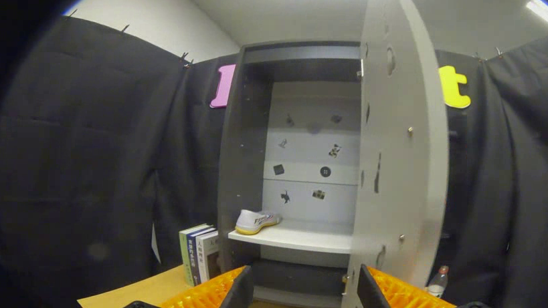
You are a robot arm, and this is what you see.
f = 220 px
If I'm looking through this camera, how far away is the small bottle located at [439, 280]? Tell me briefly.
16.7 in, roughly.
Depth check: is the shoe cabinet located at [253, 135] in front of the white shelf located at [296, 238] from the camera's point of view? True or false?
false
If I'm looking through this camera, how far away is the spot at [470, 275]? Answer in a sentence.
The camera is 19.7 in from the spot at [470, 275].
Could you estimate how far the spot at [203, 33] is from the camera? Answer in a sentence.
The spot at [203, 33] sits about 67.7 in away.
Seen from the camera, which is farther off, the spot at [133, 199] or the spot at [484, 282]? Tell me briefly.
Looks like the spot at [133, 199].
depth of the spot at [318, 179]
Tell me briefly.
29.9 in or so.
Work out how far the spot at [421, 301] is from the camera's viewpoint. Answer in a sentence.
It's roughly 2.6 in from the lens.
